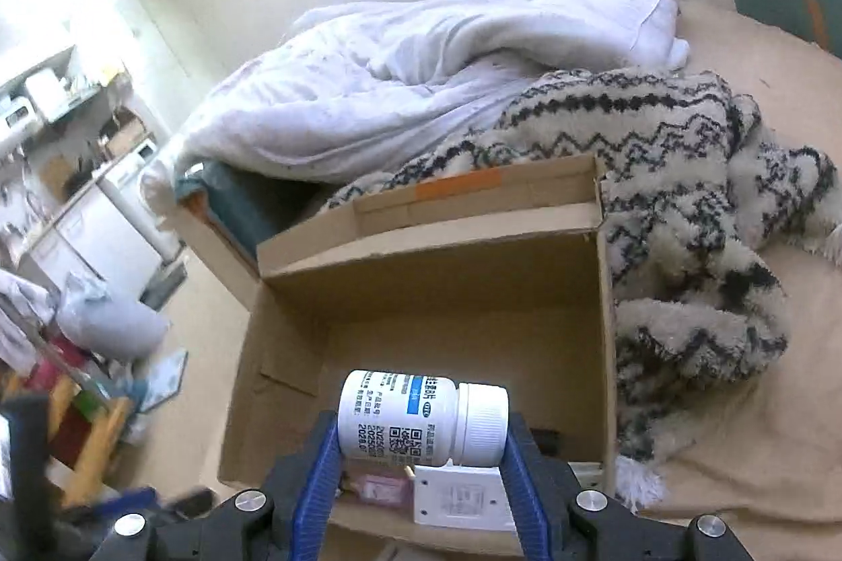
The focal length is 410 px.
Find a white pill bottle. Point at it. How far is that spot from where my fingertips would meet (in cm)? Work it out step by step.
Where the fingertips would meet: pixel (425, 432), depth ~ 12.9 cm
White pill bottle: pixel (393, 418), depth ~ 10.6 cm
Forward = object depth - fingertip depth = 10.6 - 12.9 = -2.3 cm
Right of the fingertips ~ -0.9 cm
Down from the fingertips ~ -1.0 cm
Straight-line distance = sqrt(forward**2 + right**2 + down**2) = sqrt((-2.3)**2 + (-0.9)**2 + (-1.0)**2) = 2.7 cm
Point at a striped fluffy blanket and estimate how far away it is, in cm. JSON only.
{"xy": [700, 184], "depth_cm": 29.9}
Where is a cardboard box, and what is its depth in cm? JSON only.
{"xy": [479, 275], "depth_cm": 30.3}
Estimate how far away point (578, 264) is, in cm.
26.5
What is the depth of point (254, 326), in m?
0.340
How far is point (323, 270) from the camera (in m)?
0.327
